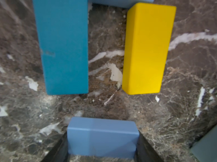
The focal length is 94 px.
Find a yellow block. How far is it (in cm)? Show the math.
Position in the image: (147, 48)
Opposite edges: (124, 47), (167, 52)
Size in the image = sqrt((167 - 124)^2 + (52 - 47)^2) = 43 px
True size: about 3.3 cm
Depth = focal length * true size / size in the image = 94 * 3.3 / 43 = 7.2 cm
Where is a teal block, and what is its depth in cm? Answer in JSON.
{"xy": [63, 47], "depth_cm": 6.0}
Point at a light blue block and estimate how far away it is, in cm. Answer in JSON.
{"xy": [101, 135], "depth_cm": 7.9}
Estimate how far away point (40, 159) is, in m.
0.100
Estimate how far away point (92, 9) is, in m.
0.069
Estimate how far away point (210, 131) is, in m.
0.134
